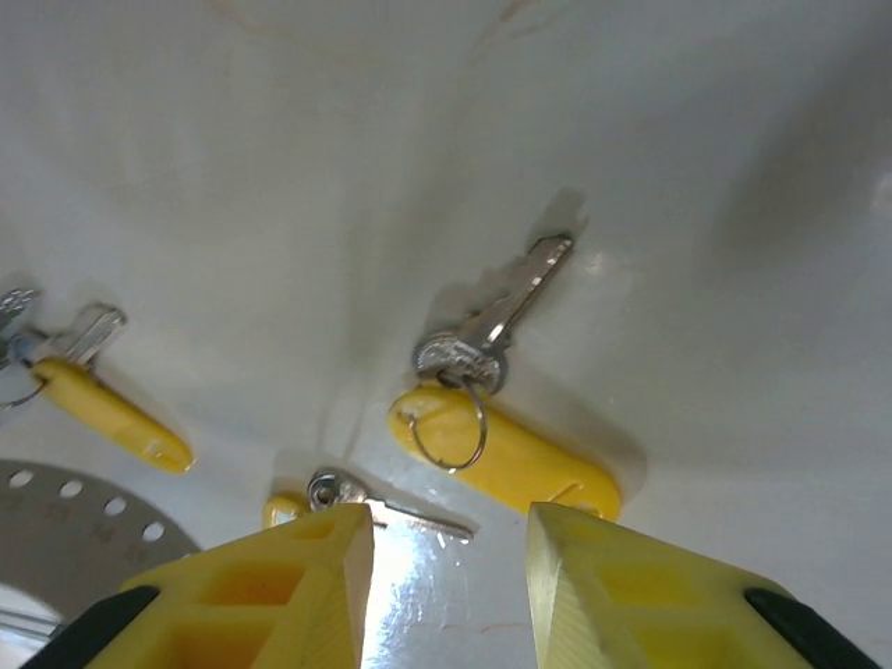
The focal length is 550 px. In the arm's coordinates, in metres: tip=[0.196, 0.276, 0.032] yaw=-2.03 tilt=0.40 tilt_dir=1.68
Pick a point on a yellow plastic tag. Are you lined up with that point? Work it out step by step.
Yellow plastic tag: at (521, 467)
Going straight down, the gripper lands at: (478, 460)
Offset right in the picture ≈ 0.008 m
Offset up in the picture ≈ 0.002 m
Picture right, in the arm's axes = (cos(yaw), sin(yaw)) = (cos(-2.03), sin(-2.03)) = (-0.443, -0.896)
Picture up, in the arm's axes = (-sin(yaw), cos(yaw)) = (0.896, -0.443)
Move = offset right × picture right + offset up × picture up = 0.008 × (-0.443, -0.896) + 0.002 × (0.896, -0.443) = (-0.002, -0.008) m
New position = tip + move = (0.196, 0.276) + (-0.002, -0.008) = (0.194, 0.268) m
Distance to move = √((-0.002)² + (-0.008)²) = 0.008 m
Lined up (within 0.02 m)? 0.008 < 0.02, so yes
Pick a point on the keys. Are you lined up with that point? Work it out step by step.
Keys: at (502, 305)
Going straight down, the gripper lands at: (478, 460)
Offset right in the picture ≈ 0.001 m
Offset up in the picture ≈ 0.036 m
Picture right, in the arm's axes = (cos(yaw), sin(yaw)) = (cos(-2.03), sin(-2.03)) = (-0.443, -0.896)
Picture up, in the arm's axes = (-sin(yaw), cos(yaw)) = (0.896, -0.443)
Move = offset right × picture right + offset up × picture up = 0.001 × (-0.443, -0.896) + 0.036 × (0.896, -0.443) = (0.032, -0.017) m
New position = tip + move = (0.196, 0.276) + (0.032, -0.017) = (0.228, 0.259) m
Distance to move = √(0.032² + (-0.017)²) = 0.036 m
Lined up (within 0.02 m)? 0.036 ≥ 0.02, so no
